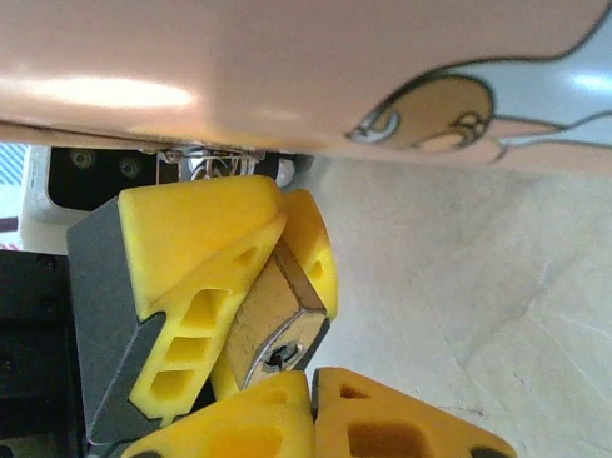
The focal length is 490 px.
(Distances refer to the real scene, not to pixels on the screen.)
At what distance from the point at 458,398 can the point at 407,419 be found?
125 mm

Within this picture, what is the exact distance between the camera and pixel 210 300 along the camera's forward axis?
0.113 meters

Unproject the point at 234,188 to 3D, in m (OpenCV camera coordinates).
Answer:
(-0.017, -0.010, 0.116)

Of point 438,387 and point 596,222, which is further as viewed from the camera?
point 438,387

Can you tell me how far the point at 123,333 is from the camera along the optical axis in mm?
107

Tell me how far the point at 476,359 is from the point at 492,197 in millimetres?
58

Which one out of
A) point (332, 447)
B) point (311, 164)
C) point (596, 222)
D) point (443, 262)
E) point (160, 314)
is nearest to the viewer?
point (332, 447)

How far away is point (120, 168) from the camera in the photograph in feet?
0.609

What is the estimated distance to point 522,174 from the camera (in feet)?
0.523

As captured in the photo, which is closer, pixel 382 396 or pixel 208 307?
pixel 382 396

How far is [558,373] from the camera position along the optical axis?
0.482 ft

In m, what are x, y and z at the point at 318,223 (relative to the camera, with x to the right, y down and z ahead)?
(0.003, -0.001, 0.119)

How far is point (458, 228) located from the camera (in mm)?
186

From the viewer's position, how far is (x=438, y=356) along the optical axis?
0.638 ft

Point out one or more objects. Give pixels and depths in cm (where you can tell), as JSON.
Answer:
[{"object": "pink tin", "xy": [287, 23]}, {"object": "padlock", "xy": [273, 319], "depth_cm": 11.0}]

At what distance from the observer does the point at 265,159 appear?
28.8cm

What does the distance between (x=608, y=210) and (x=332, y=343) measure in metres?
0.168
